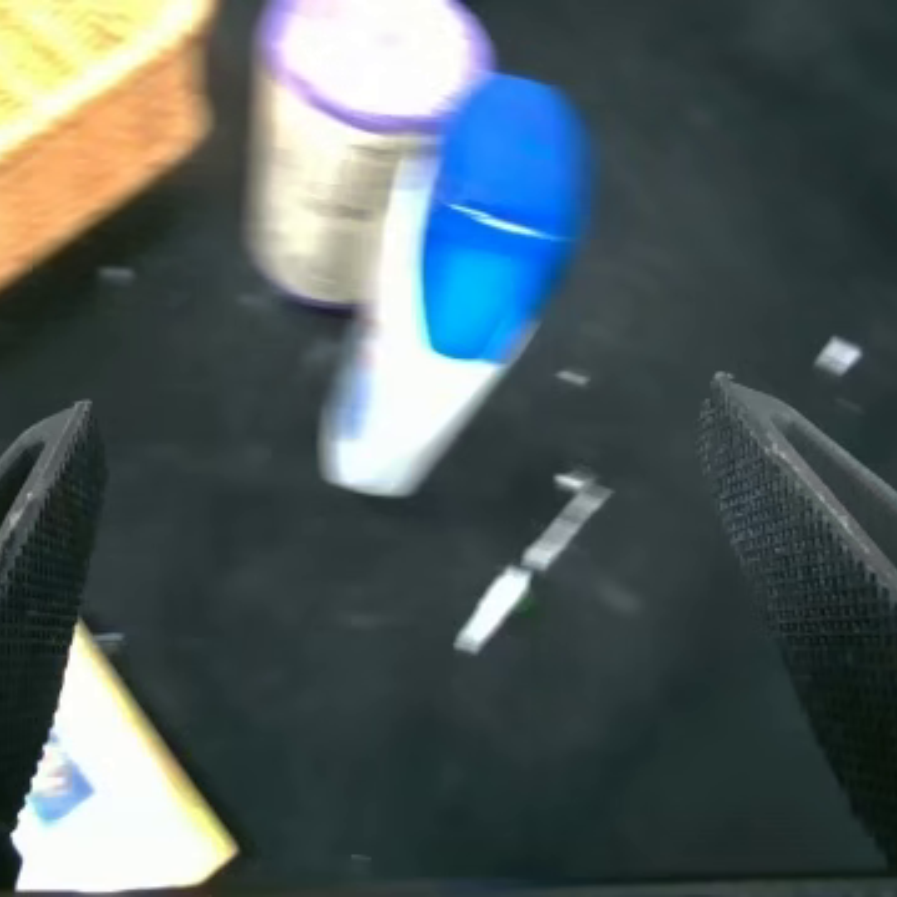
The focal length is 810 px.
Q: Width of the blue cap at 514,153 please. Answer in cm. No need to be exact.
A: 3
Q: The blue cap at 514,153: how long in cm? No need to be exact.
A: 6
Q: Which of the bottle at 370,63 and the blue cap at 514,153 is the camera farther from?
A: bottle
